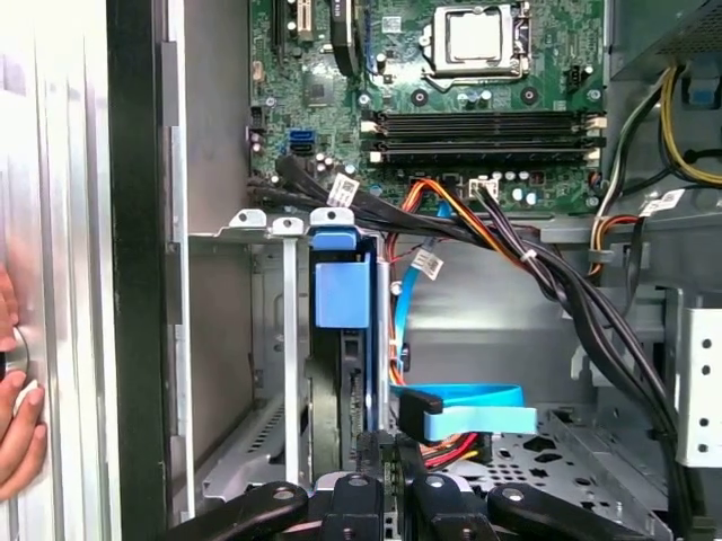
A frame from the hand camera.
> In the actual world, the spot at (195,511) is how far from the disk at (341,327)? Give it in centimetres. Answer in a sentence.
The spot at (195,511) and the disk at (341,327) are 9.4 centimeters apart.
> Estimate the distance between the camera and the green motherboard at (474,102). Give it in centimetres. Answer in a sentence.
Looking through the camera, the green motherboard at (474,102) is about 30.6 centimeters away.
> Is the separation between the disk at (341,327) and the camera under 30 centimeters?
yes
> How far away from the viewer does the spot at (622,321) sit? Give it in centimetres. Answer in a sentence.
The spot at (622,321) appears at a camera distance of 22.9 centimeters.
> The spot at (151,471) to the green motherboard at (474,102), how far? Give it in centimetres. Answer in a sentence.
The spot at (151,471) and the green motherboard at (474,102) sit about 28.6 centimeters from each other.
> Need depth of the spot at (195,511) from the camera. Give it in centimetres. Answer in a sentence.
Seen from the camera, the spot at (195,511) lies at a depth of 17.8 centimeters.
